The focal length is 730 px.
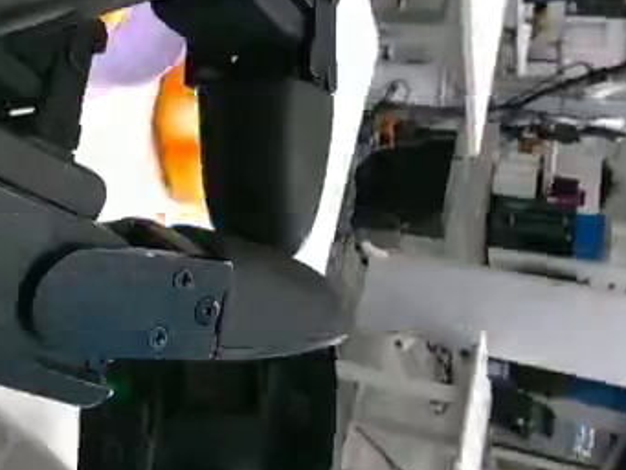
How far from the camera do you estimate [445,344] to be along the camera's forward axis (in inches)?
126.21

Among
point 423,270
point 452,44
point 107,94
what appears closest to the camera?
point 107,94

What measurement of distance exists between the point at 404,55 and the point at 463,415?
140.5 cm

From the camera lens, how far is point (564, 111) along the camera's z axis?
2.697 meters

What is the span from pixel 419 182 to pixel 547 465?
271.6 cm

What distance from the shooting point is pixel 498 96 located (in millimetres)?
2778

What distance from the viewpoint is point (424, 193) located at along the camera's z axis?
3.018 meters

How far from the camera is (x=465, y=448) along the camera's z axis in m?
2.911

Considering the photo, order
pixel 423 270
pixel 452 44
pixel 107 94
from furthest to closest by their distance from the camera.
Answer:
pixel 423 270
pixel 452 44
pixel 107 94

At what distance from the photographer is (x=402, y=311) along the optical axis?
3292 millimetres

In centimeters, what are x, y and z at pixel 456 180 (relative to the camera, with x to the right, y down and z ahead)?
(59.8, -23.6, 313.5)

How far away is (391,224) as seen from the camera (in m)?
3.078

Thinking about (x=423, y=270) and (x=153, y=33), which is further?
(x=423, y=270)

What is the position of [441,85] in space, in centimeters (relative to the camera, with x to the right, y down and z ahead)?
(49.5, -58.6, 283.6)

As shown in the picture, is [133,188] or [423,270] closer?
[133,188]

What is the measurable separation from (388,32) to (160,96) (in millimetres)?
1062

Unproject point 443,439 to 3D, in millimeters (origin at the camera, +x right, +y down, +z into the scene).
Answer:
(540, 860, 3239)

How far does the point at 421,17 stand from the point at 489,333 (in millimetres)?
2019

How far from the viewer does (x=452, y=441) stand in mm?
2959

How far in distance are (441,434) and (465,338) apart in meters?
0.408

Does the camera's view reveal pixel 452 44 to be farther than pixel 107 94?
Yes

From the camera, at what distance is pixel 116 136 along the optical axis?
0.379m

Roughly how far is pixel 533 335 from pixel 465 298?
302 millimetres
